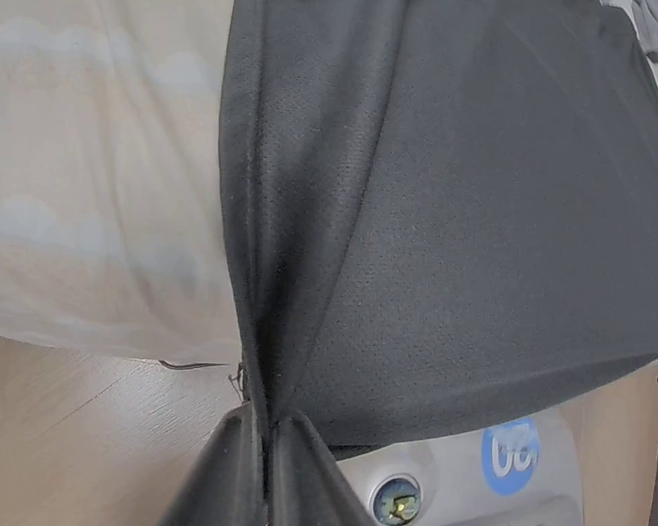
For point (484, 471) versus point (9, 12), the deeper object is point (484, 471).
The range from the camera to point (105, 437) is 415 millimeters.
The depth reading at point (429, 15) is 182 millimeters.
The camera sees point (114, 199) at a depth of 105 millimeters.
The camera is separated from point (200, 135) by 117 millimeters.
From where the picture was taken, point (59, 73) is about 98 millimeters away.
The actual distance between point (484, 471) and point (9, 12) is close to 498 millimeters.
